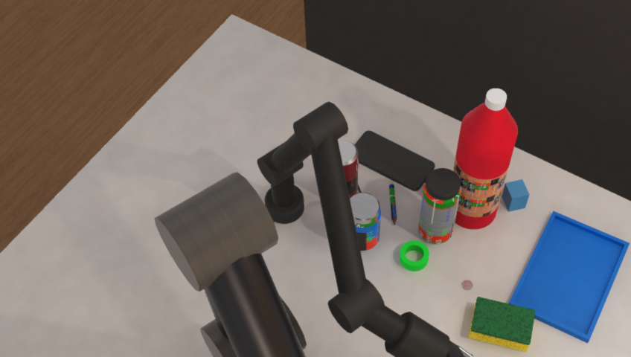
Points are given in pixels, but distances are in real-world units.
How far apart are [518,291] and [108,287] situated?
27.13 inches

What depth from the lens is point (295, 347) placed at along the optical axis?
110.6cm

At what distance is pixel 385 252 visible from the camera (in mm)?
1501

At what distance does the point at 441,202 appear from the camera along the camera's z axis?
4.577ft

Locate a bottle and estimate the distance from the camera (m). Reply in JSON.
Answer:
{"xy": [484, 160], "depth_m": 1.351}

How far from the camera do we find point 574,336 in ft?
4.597

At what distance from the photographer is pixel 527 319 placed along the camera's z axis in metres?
1.386

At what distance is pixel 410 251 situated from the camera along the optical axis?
59.10 inches

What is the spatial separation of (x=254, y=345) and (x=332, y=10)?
1187mm

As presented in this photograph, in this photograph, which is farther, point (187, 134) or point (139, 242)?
point (187, 134)

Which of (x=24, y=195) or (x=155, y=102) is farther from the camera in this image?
(x=24, y=195)

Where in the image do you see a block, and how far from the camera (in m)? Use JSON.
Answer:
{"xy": [515, 195], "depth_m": 1.507}

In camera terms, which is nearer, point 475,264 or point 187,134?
point 475,264

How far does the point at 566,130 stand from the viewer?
1928 millimetres

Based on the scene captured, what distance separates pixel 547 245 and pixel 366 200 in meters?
0.329

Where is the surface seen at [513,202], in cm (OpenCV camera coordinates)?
(34.6, 4.2, 151.7)

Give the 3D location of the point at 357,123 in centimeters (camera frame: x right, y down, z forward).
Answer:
(8.0, -10.5, 166.1)

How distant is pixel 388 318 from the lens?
1.167m

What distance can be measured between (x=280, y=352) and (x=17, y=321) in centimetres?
57.8
